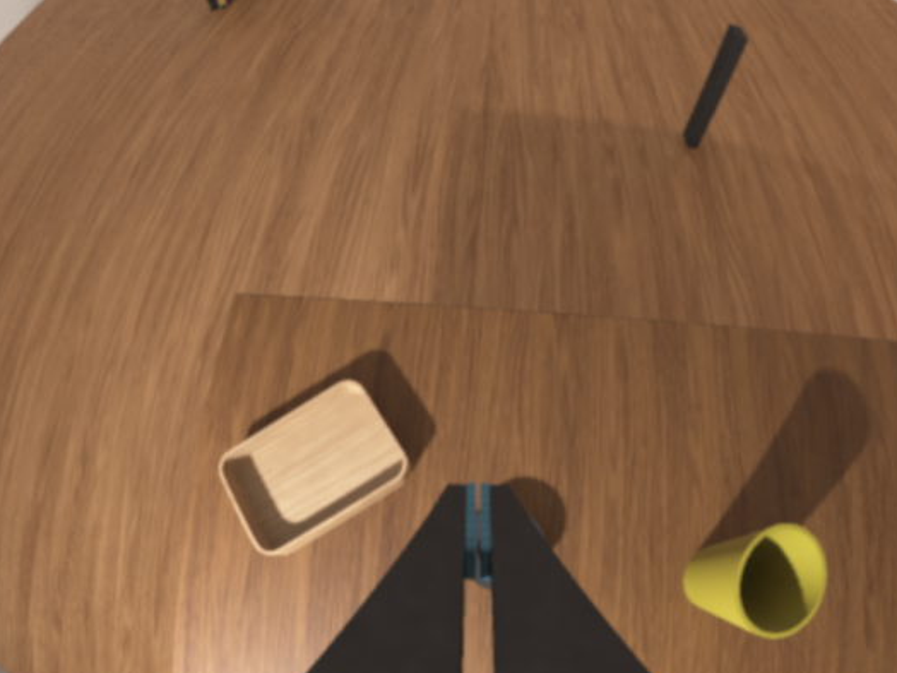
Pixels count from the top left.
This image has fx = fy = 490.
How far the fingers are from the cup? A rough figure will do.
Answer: Close to 27 centimeters.
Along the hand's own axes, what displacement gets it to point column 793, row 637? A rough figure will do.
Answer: 24 centimeters right, 24 centimeters down and 7 centimeters forward in the hand's frame.
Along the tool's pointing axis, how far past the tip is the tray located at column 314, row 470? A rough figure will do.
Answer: Roughly 17 centimeters.
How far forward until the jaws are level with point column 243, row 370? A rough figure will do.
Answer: 22 centimeters.
